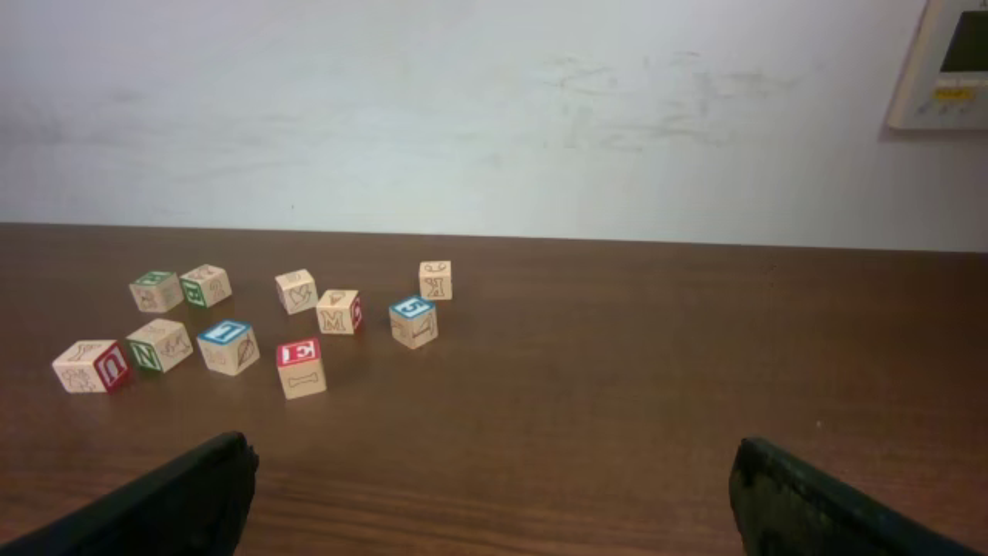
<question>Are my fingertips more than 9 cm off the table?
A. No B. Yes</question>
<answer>B</answer>
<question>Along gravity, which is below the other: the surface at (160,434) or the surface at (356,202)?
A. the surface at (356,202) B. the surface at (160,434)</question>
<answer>B</answer>
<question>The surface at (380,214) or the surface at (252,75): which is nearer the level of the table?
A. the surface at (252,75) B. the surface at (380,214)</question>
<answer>B</answer>
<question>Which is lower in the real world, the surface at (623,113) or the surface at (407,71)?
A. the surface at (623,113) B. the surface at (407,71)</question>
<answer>A</answer>
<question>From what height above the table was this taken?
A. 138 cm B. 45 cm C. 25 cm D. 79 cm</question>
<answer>C</answer>
